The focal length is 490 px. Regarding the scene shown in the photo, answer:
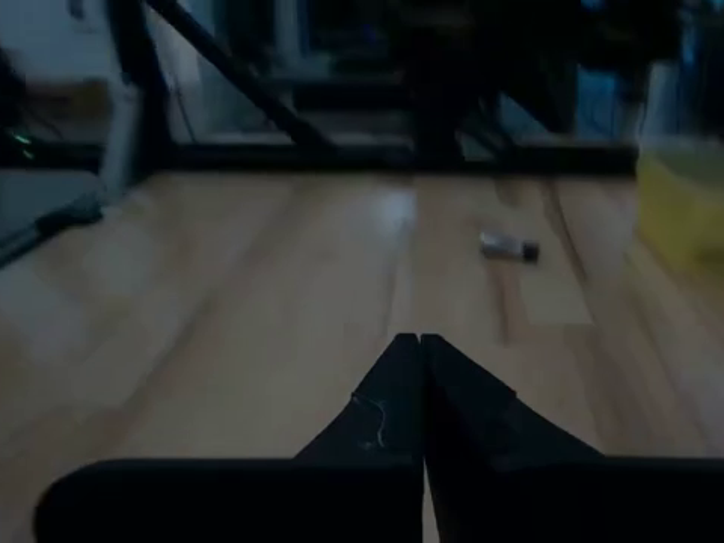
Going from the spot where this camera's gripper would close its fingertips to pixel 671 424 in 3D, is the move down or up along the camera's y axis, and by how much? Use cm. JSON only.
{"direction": "down", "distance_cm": 5.7}

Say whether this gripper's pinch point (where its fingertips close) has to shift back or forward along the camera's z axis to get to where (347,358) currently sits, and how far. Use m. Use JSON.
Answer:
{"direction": "forward", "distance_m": 0.187}

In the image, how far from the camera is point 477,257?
401 millimetres

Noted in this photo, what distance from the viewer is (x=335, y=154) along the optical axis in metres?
0.606

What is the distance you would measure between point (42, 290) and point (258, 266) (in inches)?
6.59

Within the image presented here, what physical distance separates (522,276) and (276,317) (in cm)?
18.6

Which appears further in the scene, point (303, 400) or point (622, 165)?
point (622, 165)

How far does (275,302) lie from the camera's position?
1.159ft

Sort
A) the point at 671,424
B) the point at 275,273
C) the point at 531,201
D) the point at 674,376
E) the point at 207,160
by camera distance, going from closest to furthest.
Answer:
the point at 671,424, the point at 674,376, the point at 275,273, the point at 531,201, the point at 207,160

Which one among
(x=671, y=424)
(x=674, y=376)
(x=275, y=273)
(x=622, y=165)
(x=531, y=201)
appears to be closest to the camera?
(x=671, y=424)

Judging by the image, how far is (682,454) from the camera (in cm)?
22.4

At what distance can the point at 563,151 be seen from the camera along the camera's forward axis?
576 millimetres

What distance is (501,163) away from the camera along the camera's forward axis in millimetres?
575

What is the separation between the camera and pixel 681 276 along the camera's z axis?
0.362 metres

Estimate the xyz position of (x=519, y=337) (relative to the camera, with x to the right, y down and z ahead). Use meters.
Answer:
(0.099, 0.041, 0.306)

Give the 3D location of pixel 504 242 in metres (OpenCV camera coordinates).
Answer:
(0.119, -0.025, 0.410)

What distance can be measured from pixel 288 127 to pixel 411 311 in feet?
1.172

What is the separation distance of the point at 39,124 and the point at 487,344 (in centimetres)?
69.5

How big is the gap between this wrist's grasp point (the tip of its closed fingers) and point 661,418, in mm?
202

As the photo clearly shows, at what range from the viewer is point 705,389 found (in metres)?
0.259

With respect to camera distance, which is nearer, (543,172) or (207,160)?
(543,172)

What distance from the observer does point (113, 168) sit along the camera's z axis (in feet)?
1.846

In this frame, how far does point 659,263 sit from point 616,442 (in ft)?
0.680

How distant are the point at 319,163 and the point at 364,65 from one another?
36.2cm

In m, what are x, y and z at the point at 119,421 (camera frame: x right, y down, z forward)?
(-0.127, 0.079, 0.257)

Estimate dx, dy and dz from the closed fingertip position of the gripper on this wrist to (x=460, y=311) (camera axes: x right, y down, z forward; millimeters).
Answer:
(55, 8, 225)
